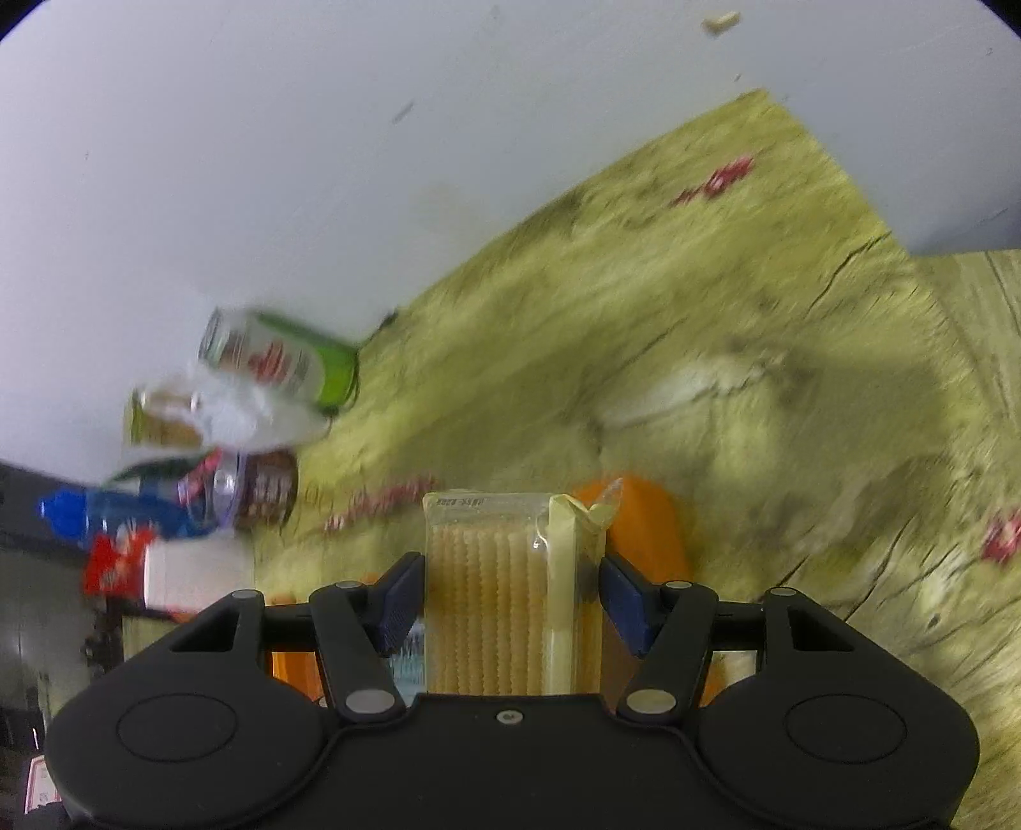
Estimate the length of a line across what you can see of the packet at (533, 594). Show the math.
Real size ≈ 4.5 cm
Edges: (425, 592), (596, 596)
Size in pixels = √((596 - 425)² + (596 - 592)²) = 171 px
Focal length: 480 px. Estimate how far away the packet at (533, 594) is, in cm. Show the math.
Distance from the camera = focal length · real size / size in pixels = 480 · 4.5 / 171 = 12.6 cm
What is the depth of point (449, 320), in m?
0.405
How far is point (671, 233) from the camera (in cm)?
27.9
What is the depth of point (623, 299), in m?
0.294
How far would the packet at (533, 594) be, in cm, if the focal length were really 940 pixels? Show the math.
Distance from the camera = focal length · real size / size in pixels = 940 · 4.5 / 171 = 24.7 cm
